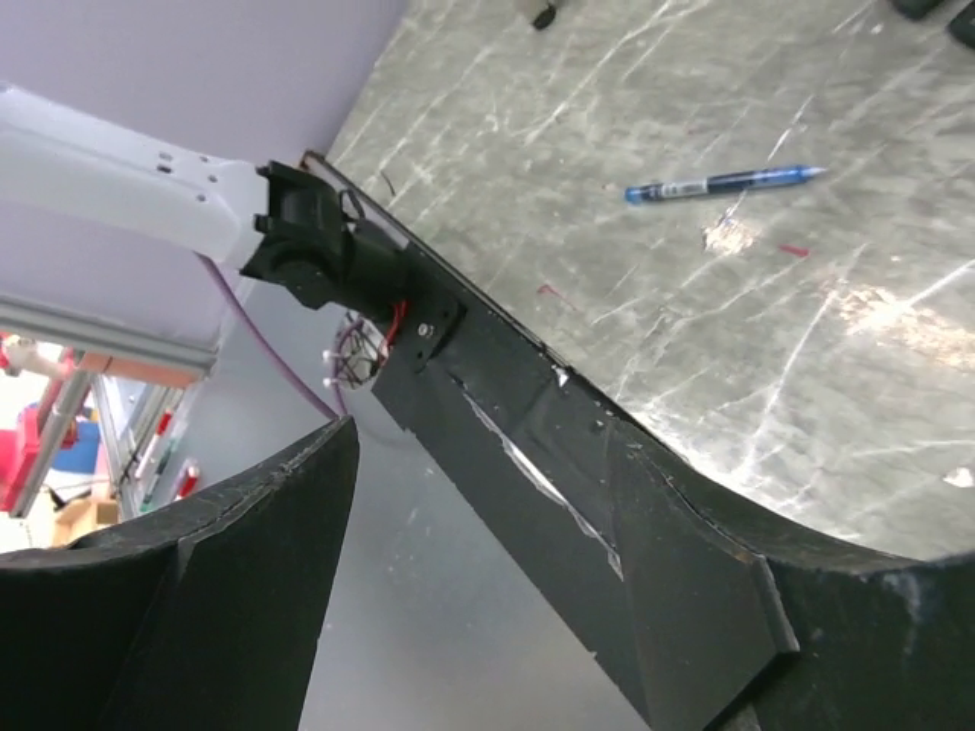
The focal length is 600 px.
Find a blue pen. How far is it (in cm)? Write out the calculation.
Pixel: (777, 175)
Opposite edges: (625, 196), (824, 171)
Apparent size = √((824 − 625)² + (196 − 171)²) = 201 px
Physical size ≈ 12.0 cm
Depth = focal length × physical size ÷ apparent size = 600 × 12.0 ÷ 201 = 35.8 cm
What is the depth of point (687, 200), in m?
0.38
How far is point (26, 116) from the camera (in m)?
0.33
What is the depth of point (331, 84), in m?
0.70
